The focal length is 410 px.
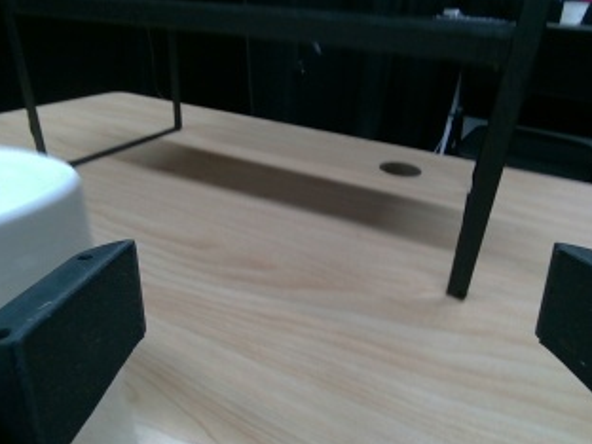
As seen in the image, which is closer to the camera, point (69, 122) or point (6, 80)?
point (69, 122)

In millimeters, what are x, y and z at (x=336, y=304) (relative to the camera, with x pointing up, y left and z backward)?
(-55, -28, -276)

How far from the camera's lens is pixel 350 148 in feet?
1.818

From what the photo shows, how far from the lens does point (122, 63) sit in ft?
4.761

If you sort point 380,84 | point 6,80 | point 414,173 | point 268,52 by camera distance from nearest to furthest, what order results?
point 414,173, point 6,80, point 268,52, point 380,84

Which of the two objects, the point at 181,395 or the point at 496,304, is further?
the point at 496,304

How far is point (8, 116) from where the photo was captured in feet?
1.939

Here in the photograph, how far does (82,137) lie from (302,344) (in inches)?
16.97

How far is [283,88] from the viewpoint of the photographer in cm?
162.4

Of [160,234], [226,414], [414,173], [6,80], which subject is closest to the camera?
[226,414]

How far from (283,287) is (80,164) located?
0.994ft

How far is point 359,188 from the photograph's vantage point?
0.447m

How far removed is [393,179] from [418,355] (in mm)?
269

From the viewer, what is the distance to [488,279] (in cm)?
31.1

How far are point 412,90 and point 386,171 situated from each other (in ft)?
5.149

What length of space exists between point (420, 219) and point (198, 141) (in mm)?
303

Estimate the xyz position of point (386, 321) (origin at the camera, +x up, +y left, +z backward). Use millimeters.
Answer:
(-64, -58, -265)

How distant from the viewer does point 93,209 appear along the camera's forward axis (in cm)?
37.0

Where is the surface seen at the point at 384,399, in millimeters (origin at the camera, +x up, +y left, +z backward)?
(-92, -46, -212)

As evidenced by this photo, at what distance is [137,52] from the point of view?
1.490 m

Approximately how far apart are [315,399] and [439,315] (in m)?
0.109

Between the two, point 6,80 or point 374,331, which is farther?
point 6,80

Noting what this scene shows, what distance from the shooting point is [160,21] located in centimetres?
29.0
